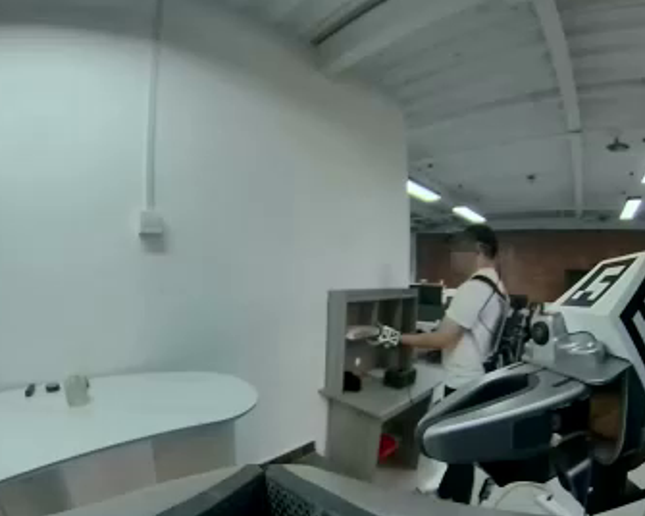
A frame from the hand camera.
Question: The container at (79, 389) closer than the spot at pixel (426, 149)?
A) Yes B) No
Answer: A

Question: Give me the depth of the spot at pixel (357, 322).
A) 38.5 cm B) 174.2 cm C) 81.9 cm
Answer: B

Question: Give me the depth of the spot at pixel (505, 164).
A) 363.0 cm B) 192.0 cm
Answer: A

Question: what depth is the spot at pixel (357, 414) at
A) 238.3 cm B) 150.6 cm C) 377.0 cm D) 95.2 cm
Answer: B

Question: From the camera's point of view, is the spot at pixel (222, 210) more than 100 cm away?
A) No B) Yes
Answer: B

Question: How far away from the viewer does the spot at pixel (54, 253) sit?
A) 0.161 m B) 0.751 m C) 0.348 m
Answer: B

